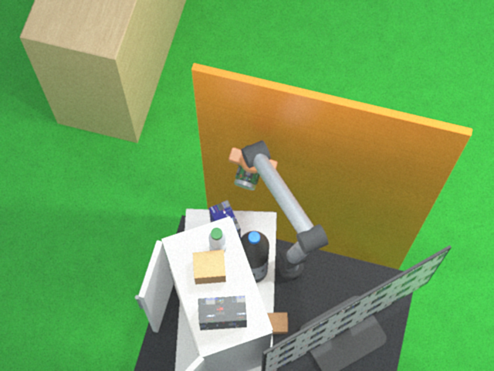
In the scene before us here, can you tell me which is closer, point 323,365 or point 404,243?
point 323,365

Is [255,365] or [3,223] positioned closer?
[255,365]

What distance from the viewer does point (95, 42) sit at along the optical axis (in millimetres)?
3167

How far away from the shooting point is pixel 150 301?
2.466 meters

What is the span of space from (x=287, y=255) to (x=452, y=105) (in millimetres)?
1528

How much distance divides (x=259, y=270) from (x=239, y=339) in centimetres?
38.3

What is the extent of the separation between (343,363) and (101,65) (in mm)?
1333

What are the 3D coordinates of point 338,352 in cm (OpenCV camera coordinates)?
(26.7, 48.7, 269.1)

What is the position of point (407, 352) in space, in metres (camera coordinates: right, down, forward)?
(0.605, 0.629, 3.472)

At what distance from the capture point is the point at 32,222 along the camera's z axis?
366.3 centimetres

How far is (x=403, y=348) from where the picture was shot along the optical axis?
3.478 metres

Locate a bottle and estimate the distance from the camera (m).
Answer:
(217, 239), 2.285 m

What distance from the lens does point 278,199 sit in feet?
7.811

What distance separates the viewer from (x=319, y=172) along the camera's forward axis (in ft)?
9.515

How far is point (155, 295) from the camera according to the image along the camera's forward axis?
2513mm

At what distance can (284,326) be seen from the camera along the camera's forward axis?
270.2cm

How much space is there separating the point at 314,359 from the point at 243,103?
2.527 ft
